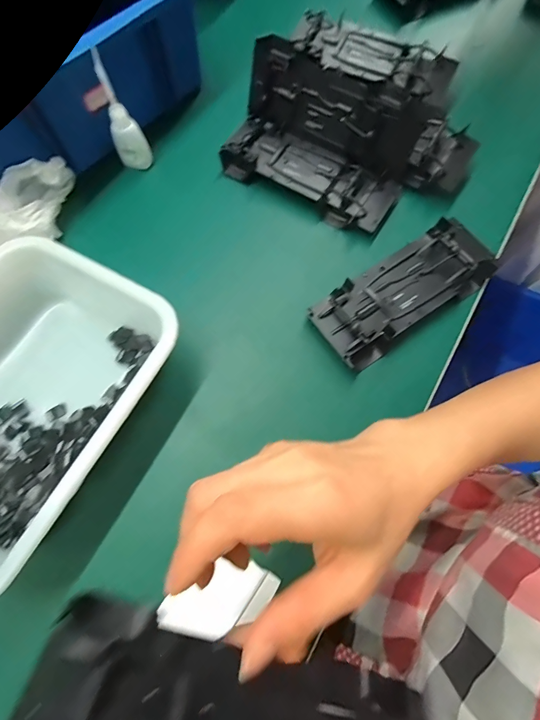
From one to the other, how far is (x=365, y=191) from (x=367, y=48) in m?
0.181

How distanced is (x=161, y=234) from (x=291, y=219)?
0.147 m

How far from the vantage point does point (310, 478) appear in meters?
0.151

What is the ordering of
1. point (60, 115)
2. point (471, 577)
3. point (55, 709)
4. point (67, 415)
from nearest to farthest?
point (55, 709), point (471, 577), point (67, 415), point (60, 115)

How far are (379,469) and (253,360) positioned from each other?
0.592 feet

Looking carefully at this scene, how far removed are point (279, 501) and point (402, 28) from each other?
0.679 meters

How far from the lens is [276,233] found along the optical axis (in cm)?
39.2

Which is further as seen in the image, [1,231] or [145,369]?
[1,231]

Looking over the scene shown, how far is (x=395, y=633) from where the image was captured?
31.9 cm

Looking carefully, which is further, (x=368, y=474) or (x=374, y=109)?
(x=374, y=109)

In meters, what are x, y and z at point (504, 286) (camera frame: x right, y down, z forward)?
(0.591, -0.185, 0.888)

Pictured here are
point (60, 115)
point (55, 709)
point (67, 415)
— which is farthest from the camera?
point (60, 115)

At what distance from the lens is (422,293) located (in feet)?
1.089

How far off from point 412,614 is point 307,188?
1.386 feet

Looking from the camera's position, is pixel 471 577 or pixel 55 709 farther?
pixel 471 577

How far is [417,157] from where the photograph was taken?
370mm

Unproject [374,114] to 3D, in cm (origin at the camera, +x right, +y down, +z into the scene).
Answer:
(10.3, -24.0, 34.4)

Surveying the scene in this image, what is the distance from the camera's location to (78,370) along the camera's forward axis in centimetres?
33.3

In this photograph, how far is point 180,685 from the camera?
14.9 cm

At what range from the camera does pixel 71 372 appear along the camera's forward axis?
332 millimetres

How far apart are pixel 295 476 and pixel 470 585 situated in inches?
7.39

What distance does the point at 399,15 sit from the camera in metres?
0.504

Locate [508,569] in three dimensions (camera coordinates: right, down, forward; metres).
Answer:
(0.143, 0.125, 0.211)
